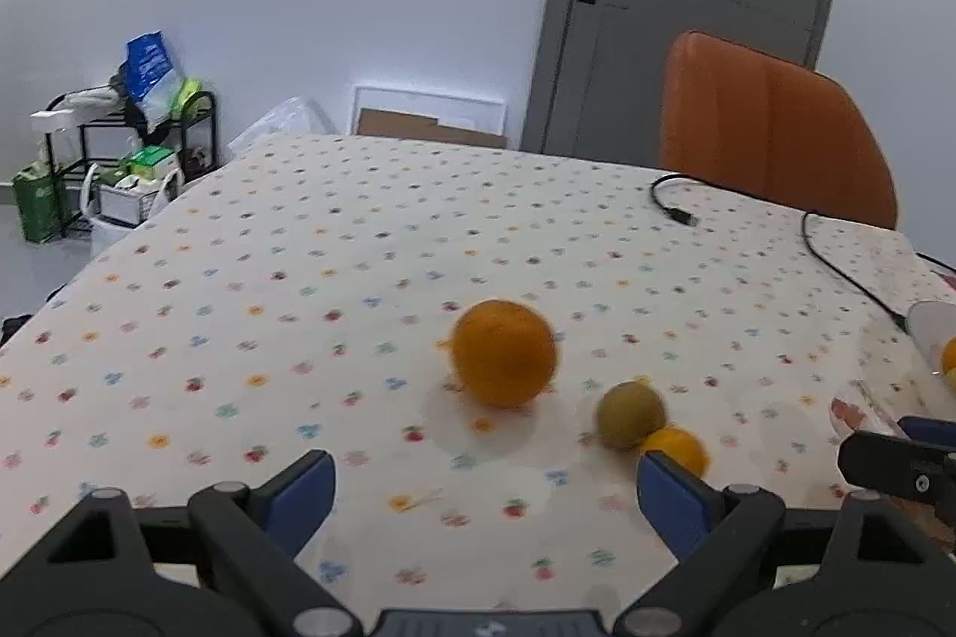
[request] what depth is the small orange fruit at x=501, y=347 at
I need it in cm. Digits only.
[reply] 20.2
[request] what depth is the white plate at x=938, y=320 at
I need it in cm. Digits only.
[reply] 28.9
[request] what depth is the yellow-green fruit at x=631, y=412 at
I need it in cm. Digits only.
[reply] 19.7
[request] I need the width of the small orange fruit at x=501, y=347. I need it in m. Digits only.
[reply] 0.041
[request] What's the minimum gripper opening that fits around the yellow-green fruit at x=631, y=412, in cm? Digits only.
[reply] 2.6
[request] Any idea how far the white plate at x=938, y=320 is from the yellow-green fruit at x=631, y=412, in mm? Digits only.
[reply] 268
